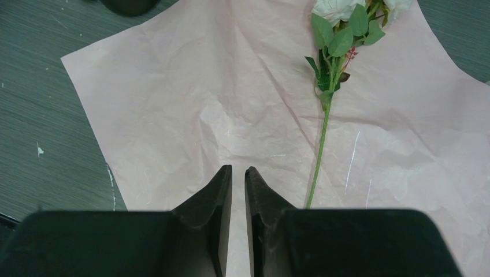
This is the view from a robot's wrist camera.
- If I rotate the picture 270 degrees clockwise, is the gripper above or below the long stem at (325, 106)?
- Below
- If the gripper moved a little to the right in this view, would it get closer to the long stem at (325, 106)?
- Yes
